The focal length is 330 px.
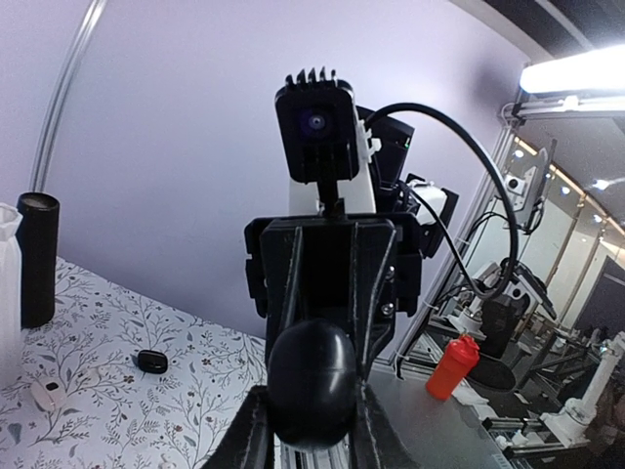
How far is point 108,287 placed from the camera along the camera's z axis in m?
0.636

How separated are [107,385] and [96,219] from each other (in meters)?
0.424

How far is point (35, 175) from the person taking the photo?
608 millimetres

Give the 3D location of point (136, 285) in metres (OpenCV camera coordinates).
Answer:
(-0.416, 0.133, 0.718)

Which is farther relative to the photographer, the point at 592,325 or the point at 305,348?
the point at 592,325

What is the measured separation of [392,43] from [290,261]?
0.685 metres

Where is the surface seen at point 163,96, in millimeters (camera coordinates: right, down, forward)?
(-312, -286, 627)

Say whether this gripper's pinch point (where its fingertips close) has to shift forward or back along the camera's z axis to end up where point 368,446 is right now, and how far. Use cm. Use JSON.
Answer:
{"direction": "back", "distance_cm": 3.1}

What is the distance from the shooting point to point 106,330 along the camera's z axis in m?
0.510

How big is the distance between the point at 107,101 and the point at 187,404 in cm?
63.9

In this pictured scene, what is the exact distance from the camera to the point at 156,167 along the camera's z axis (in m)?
0.662

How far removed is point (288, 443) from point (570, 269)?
507.3 cm

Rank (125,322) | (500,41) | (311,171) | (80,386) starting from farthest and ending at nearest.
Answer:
(500,41), (125,322), (80,386), (311,171)

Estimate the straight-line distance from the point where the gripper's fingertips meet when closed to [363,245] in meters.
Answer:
0.073

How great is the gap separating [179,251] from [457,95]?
0.737 meters

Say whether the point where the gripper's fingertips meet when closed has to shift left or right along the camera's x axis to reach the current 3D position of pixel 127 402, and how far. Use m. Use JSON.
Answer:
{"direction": "left", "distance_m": 0.266}

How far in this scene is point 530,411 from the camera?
2321 millimetres

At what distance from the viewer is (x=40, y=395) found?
295 millimetres

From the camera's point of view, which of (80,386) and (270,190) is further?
(270,190)

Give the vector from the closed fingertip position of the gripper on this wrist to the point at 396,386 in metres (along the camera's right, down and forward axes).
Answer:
(0.215, 0.334, 0.650)

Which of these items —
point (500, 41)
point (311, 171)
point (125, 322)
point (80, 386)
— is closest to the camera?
point (311, 171)

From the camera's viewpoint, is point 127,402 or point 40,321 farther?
point 40,321

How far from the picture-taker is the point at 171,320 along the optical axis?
2.104 ft

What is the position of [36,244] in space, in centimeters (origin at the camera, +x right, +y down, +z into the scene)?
(-40.6, 2.2, 38.0)

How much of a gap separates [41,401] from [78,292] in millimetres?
313

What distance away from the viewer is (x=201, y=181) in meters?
0.680

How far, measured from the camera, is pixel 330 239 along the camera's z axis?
15.9cm
